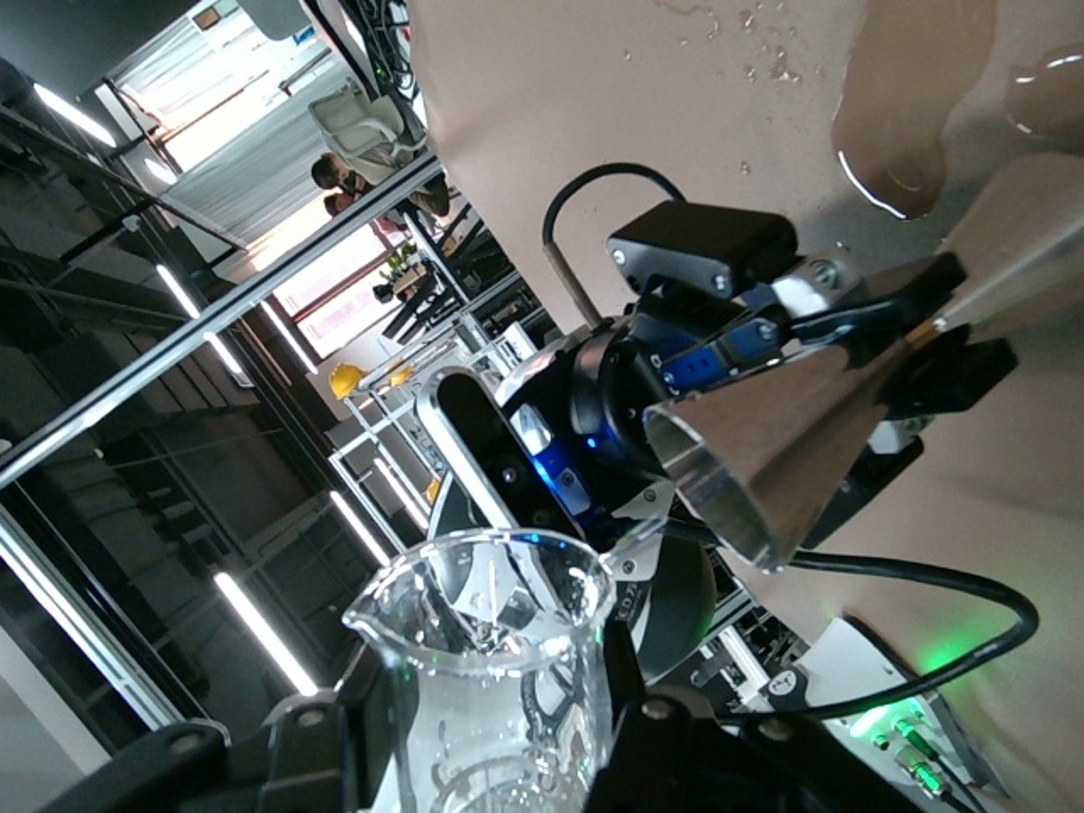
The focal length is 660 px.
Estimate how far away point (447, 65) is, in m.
0.829
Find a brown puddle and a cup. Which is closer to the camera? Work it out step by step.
Brown puddle: pixel (920, 51), depth ≈ 24.3 cm
Cup: pixel (483, 622), depth ≈ 15.6 cm
Comparison: 15.6 < 24.3
Closer: cup
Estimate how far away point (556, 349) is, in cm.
29.0
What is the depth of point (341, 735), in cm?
10.8
